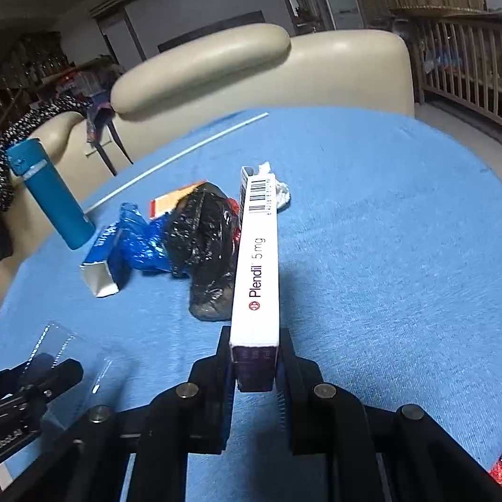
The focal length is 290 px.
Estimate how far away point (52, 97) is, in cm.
247.7
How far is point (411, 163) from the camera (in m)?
0.342
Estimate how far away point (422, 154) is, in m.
0.352
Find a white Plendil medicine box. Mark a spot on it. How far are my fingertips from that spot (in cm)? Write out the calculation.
Where the fingertips would meet: pixel (253, 335), depth ≈ 12.9 cm
White Plendil medicine box: pixel (256, 265), depth ≈ 11.9 cm
Forward = object depth - fingertip depth = 11.9 - 12.9 = -1.0 cm
Right of the fingertips ≈ 0.1 cm
Down from the fingertips ≈ -3.3 cm
Distance = √(forward² + right² + down²) = √((-1.0)² + 0.1² + (-3.3)²) = 3.4 cm
